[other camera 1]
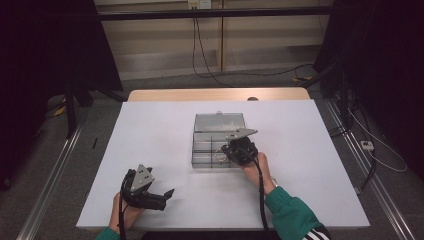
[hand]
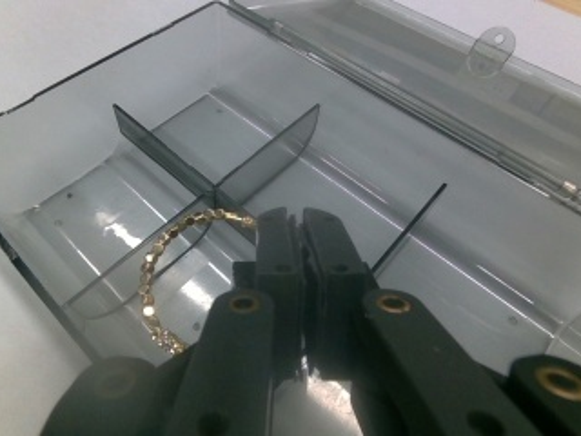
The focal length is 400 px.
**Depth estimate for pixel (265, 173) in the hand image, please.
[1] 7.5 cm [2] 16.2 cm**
2

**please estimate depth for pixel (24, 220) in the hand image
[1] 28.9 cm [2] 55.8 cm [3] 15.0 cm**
3

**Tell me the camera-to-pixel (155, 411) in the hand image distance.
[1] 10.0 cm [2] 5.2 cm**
2

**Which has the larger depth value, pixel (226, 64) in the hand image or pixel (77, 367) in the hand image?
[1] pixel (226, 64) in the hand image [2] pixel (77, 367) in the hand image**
1

